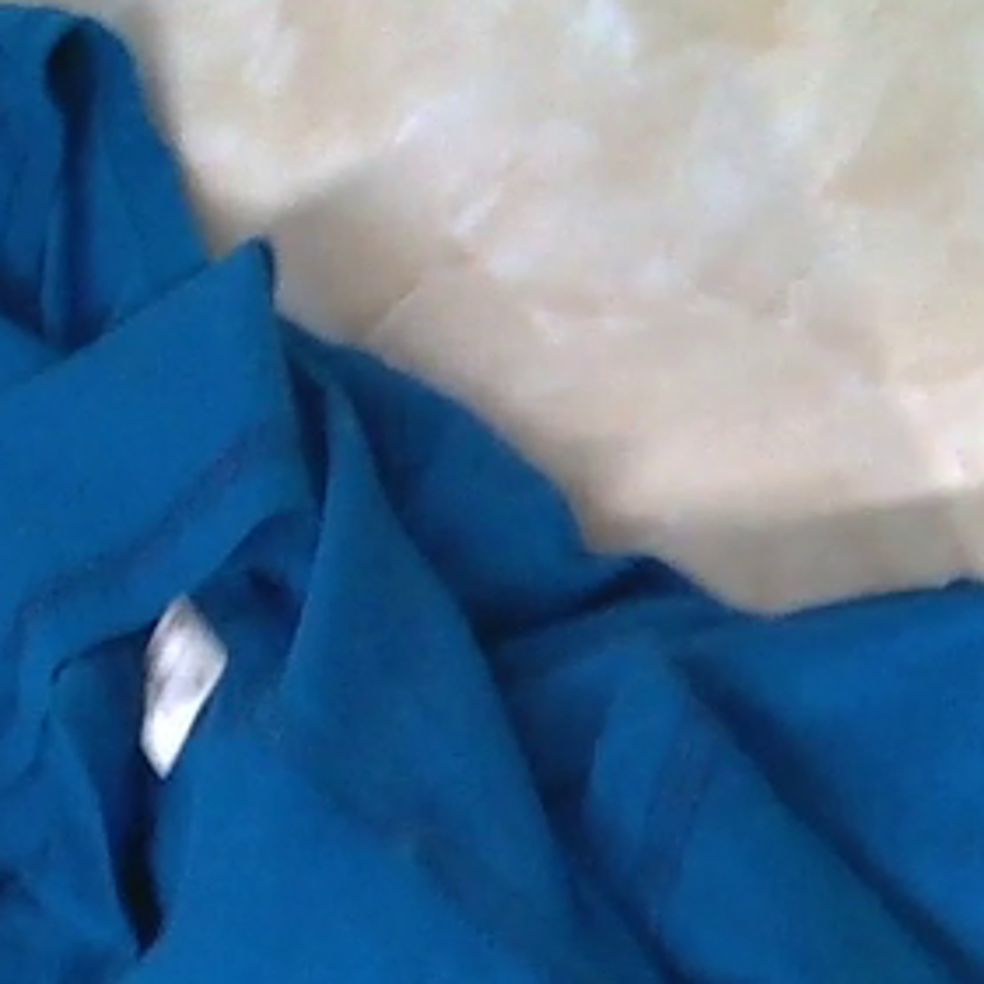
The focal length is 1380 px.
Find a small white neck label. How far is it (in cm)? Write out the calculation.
Position in the image: (183, 684)
Endpoints: (140, 748), (206, 616)
Size in pixels = √((206 - 140)² + (748 - 616)²) = 148 px
True size ≈ 2.9 cm
Distance from the camera = focal length · true size / size in pixels = 1380 · 2.9 / 148 = 27.0 cm
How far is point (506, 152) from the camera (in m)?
0.275
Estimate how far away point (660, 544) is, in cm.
25.5
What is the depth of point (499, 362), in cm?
27.3
